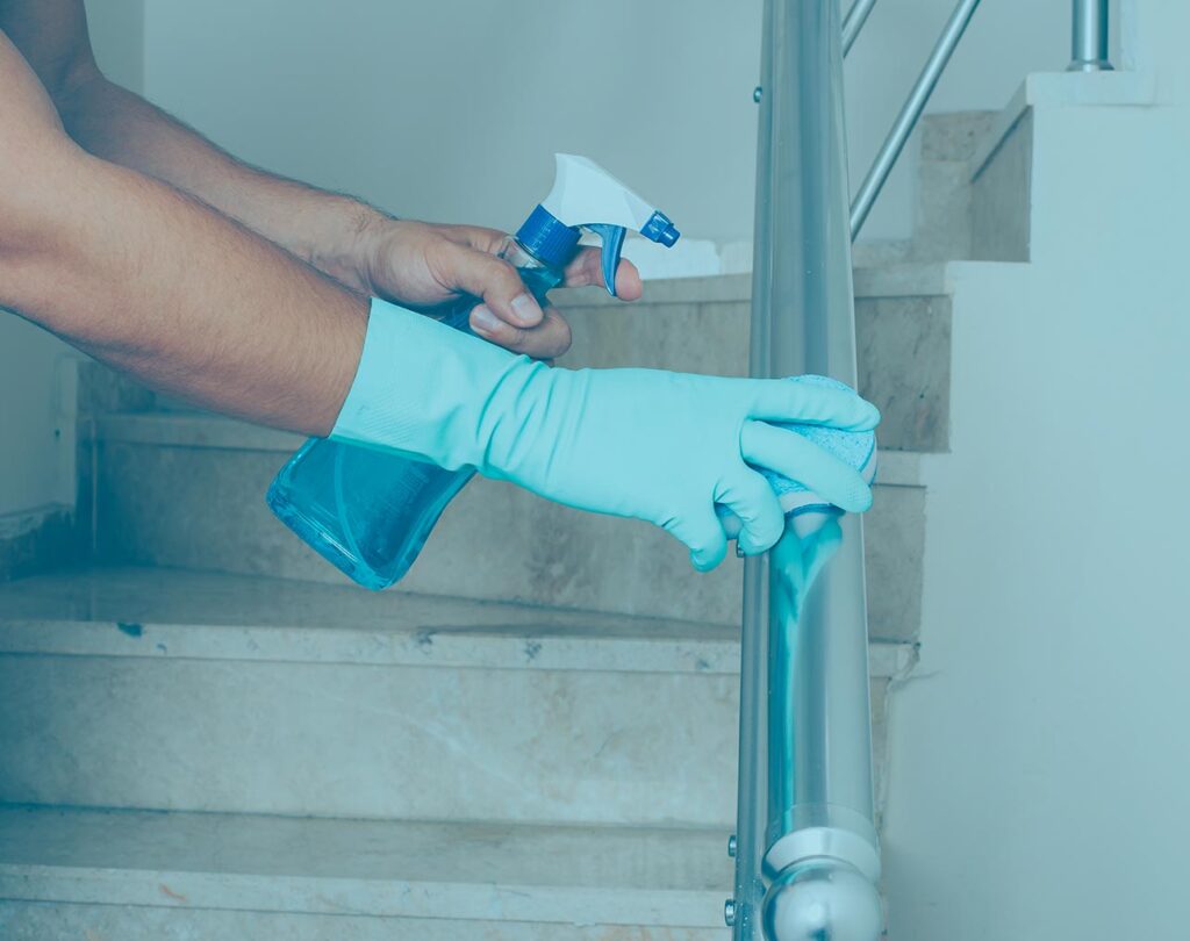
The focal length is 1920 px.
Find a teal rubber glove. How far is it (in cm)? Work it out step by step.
Pixel: (602, 433)
Endpoints: (355, 381), (869, 490)
Span in the image = sqrt((869 - 355)**2 + (490 - 381)**2) = 525 px
Actual span ~ 25.7 cm
Distance from the camera = focal length * actual span / span in the image = 1920 * 25.7 / 525 = 94.0 cm
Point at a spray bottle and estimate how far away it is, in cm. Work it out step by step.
Pixel: (409, 489)
Endpoints: (320, 553), (616, 182)
Span in the image = sqrt((616 - 320)**2 + (553 - 182)**2) = 475 px
Actual span ~ 27.4 cm
Distance from the camera = focal length * actual span / span in the image = 1920 * 27.4 / 475 = 110.8 cm
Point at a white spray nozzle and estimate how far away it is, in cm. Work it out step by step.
Pixel: (590, 213)
Endpoints: (530, 215), (673, 224)
Span in the image = sqrt((673 - 530)**2 + (224 - 215)**2) = 143 px
Actual span ~ 7.5 cm
Distance from the camera = focal length * actual span / span in the image = 1920 * 7.5 / 143 = 100.7 cm
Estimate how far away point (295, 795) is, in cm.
143.5
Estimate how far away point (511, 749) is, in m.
1.42
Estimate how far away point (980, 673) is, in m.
1.38
